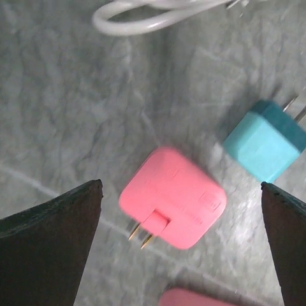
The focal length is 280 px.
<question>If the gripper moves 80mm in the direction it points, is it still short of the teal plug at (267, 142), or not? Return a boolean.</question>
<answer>false</answer>
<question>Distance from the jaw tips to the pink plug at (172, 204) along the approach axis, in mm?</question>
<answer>~13mm</answer>
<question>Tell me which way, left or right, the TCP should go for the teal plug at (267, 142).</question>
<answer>right</answer>
